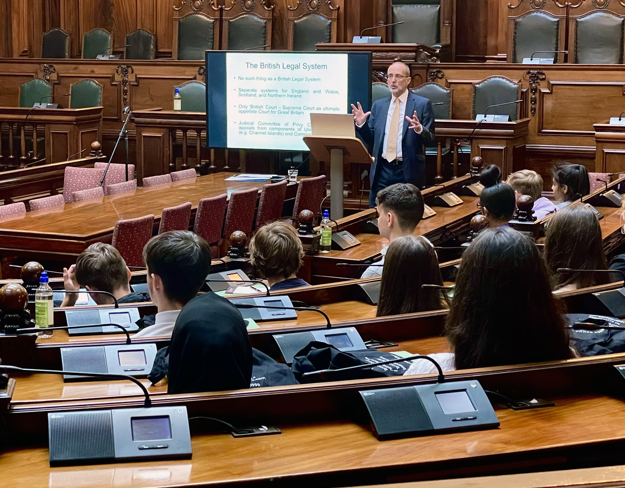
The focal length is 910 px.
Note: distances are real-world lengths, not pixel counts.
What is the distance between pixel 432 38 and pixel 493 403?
8064 mm

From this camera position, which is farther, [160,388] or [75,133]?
[75,133]

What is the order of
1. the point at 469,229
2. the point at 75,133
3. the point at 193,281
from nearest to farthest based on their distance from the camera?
the point at 193,281 → the point at 469,229 → the point at 75,133

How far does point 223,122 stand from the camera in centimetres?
818

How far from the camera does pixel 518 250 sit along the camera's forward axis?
2119 mm

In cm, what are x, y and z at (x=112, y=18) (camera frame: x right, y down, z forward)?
(-253, -285, 1149)

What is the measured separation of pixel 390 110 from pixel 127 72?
13.8ft

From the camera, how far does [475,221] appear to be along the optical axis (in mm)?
3941

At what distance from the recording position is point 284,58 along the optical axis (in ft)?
26.2

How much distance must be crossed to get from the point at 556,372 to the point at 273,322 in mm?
1080

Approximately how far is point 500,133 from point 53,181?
370 cm

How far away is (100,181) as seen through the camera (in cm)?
712

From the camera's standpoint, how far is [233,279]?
373cm

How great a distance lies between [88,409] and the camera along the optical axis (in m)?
1.83

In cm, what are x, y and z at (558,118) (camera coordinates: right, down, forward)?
(218, -112, 804)

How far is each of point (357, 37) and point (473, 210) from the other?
3.94 meters

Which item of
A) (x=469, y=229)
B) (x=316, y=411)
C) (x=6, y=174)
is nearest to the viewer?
(x=316, y=411)

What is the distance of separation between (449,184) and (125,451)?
15.7ft

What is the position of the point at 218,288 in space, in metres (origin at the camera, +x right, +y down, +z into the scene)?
(-0.38, 0.18, 3.64)

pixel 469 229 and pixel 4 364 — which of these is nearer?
pixel 4 364

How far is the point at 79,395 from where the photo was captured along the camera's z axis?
7.30 ft

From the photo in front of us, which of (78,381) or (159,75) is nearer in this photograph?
(78,381)

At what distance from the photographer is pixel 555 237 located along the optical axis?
134 inches
